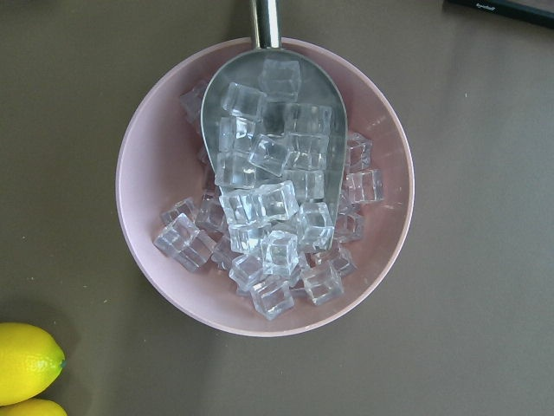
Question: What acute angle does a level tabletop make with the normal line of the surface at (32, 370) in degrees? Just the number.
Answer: 52

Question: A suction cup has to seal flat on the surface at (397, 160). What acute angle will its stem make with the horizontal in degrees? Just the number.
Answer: 14

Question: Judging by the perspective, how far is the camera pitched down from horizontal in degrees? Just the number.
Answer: 86

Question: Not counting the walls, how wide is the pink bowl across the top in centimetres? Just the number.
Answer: 19.4

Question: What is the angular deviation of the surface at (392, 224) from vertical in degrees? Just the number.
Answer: 11

